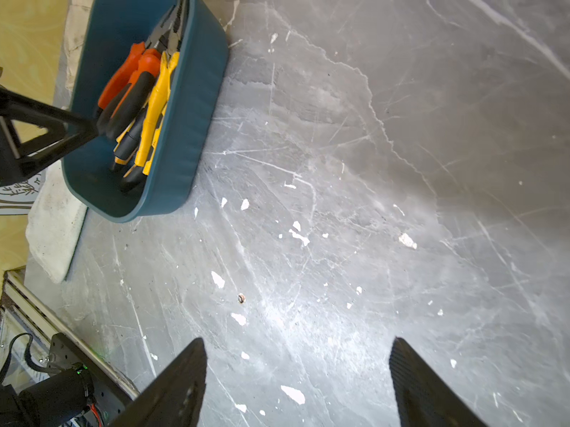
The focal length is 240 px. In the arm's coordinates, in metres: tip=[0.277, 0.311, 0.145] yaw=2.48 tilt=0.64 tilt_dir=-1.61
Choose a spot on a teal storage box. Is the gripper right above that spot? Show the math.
Teal storage box: pixel (123, 21)
Where the gripper would land: (353, 281)
Error right in the picture ≈ -0.254 m
Error up in the picture ≈ 0.267 m
Picture right, in the arm's axes = (cos(yaw), sin(yaw)) = (cos(2.48), sin(2.48)) = (-0.789, 0.614)
Picture up, in the arm's axes = (-sin(yaw), cos(yaw)) = (-0.614, -0.789)
Move = error right × picture right + error up × picture up = -0.254 × (-0.789, 0.614) + 0.267 × (-0.614, -0.789) = (0.036, -0.367) m
Goal = tip + move = (0.277, 0.311) + (0.036, -0.367) = (0.313, -0.056) m
Length of the move = √(0.036² + (-0.367)²) = 0.369 m
Lined up (within 0.02 m)? 0.369 ≥ 0.02, so no
